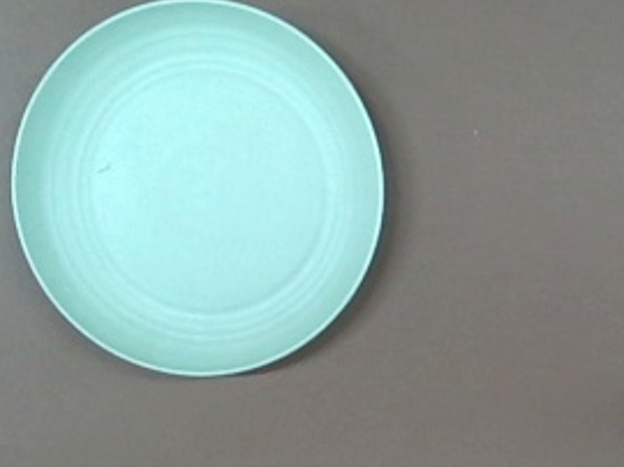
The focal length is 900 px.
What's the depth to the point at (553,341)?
558mm
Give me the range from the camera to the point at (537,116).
559mm
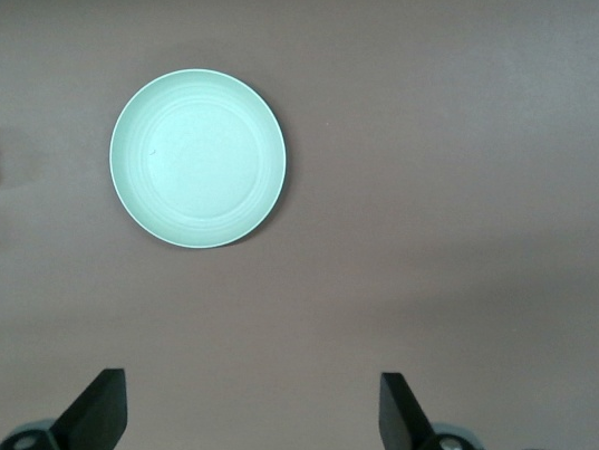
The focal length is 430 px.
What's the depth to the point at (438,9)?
554mm
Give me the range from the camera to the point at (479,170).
577mm
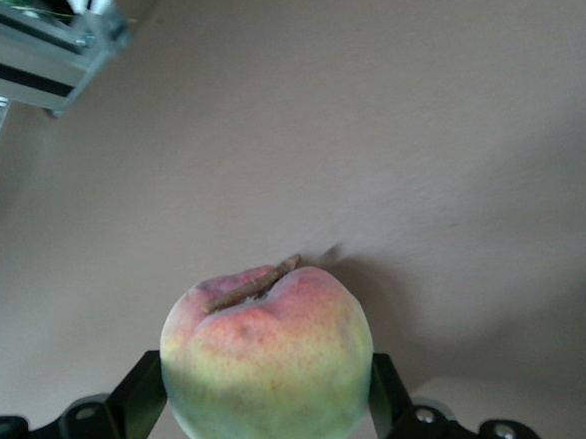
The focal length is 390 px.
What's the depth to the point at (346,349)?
130mm
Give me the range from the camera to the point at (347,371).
127mm
